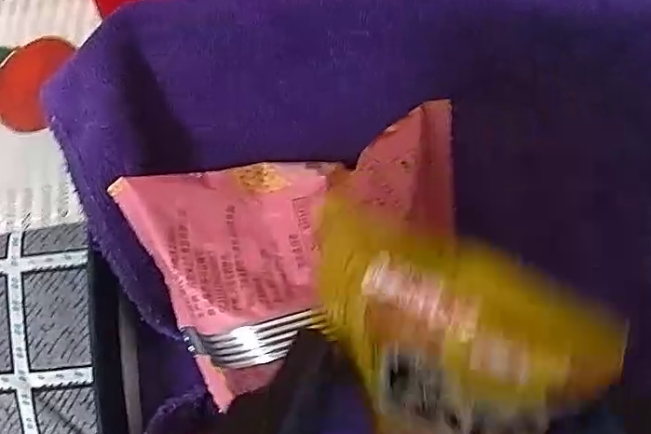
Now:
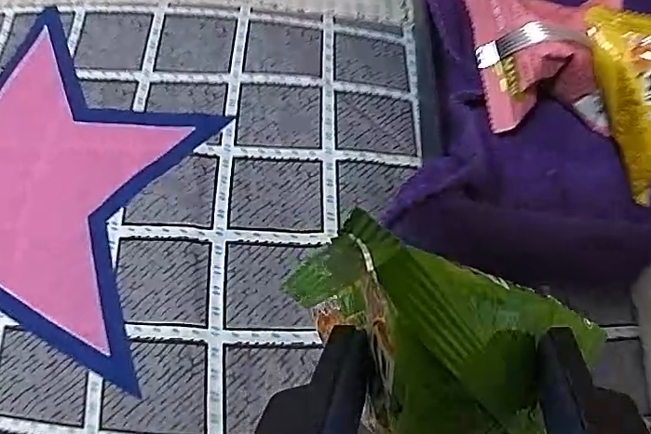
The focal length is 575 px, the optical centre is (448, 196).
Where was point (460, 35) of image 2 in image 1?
[159, 286]
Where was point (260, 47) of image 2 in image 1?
out of view
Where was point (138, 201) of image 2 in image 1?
out of view
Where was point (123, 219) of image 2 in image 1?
out of view
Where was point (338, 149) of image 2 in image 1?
out of view
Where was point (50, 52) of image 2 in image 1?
out of view
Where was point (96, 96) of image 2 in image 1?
out of view
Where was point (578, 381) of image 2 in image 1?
on the gripper
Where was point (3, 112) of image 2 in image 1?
out of view
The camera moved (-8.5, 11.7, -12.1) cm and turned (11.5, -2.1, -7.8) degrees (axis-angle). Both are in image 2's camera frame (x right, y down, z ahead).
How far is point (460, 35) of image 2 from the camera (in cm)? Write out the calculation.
Match in image 1: (159, 286)
Lens distortion: too large to triangulate
Depth by eye ≈ 26.0 cm
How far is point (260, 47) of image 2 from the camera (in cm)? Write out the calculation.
Match in image 1: out of view, so can't triangulate
Depth by eye ≈ 25.0 cm
